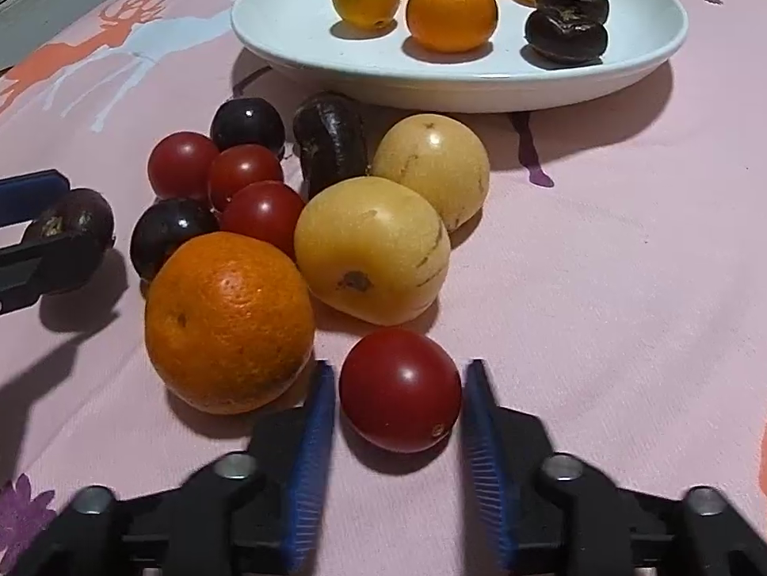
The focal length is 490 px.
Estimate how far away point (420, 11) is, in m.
0.216
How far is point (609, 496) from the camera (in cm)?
6.9
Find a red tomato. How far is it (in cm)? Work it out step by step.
Position in the image: (400, 390)
Edges: (341, 369), (460, 414)
Apparent size = √((460 - 341)² + (414 - 369)²) = 127 px
Actual size ≈ 2.9 cm
Distance from the camera = focal length × actual size / apparent size = 490 × 2.9 / 127 = 11.2 cm
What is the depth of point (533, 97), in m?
0.169
